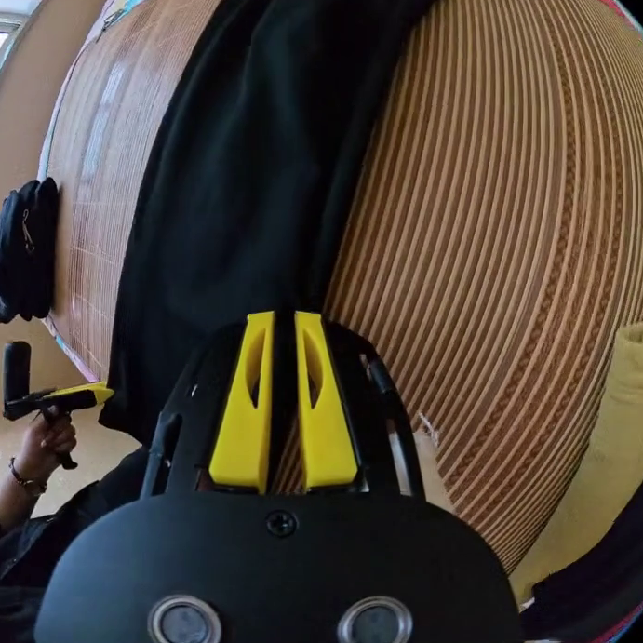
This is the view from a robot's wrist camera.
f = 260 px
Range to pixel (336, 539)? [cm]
4.3

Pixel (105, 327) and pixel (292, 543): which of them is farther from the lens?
pixel (105, 327)

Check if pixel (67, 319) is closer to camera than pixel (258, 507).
no

